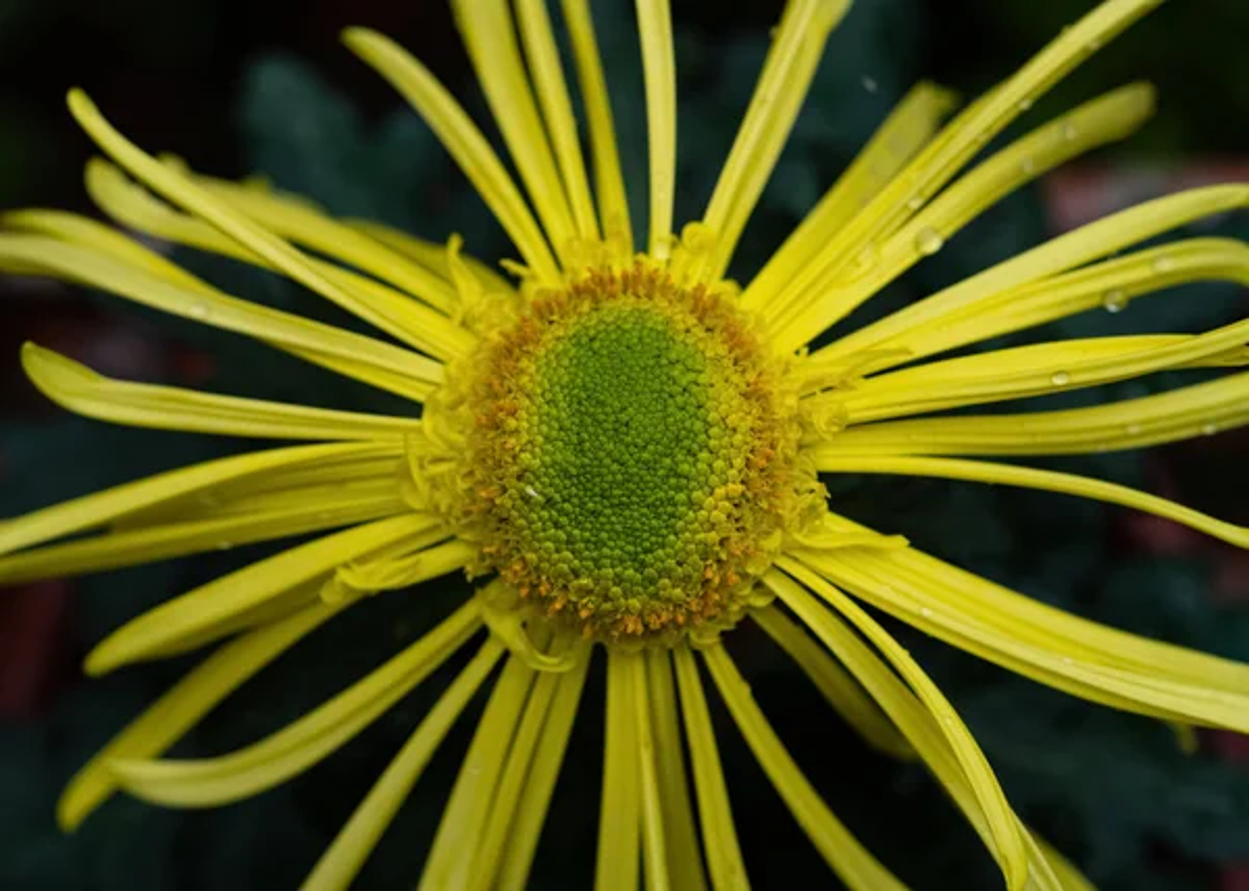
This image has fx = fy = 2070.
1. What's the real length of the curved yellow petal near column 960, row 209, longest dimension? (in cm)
2.9 cm
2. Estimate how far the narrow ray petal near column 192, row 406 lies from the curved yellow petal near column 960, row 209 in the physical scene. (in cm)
5.1 cm
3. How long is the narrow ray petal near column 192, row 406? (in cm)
2.4 cm
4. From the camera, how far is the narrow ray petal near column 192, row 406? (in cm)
12.9 cm
